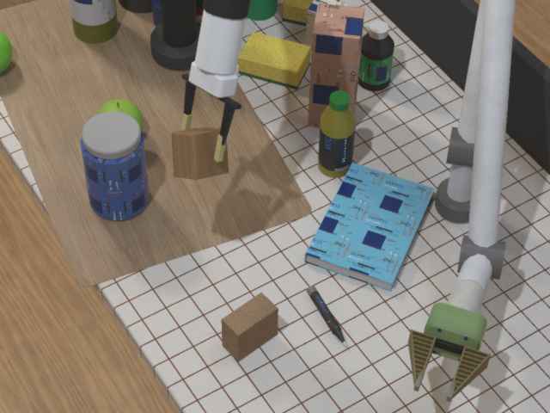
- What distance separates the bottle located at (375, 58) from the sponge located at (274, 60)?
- 17 cm
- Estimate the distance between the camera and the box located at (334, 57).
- 187 cm
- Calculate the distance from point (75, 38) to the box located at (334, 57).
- 49 cm
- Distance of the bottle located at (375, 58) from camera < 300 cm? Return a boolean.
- true
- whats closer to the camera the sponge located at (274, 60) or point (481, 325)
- point (481, 325)
